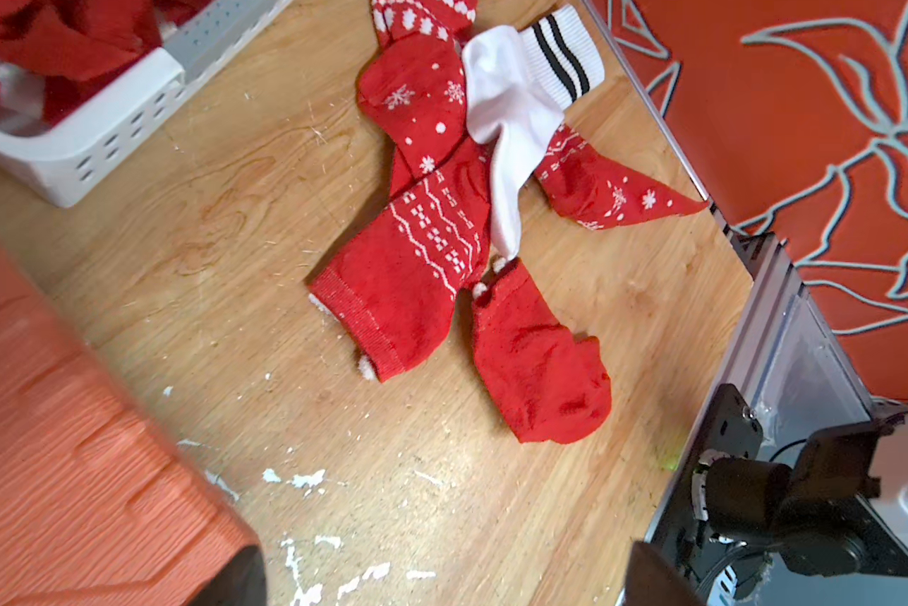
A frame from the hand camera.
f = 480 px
The true length of the red patterned sock at pixel 545,377, not its pixel size, is 13.2 cm.
The red patterned sock at pixel 545,377 has a depth from the camera of 33.6 cm.
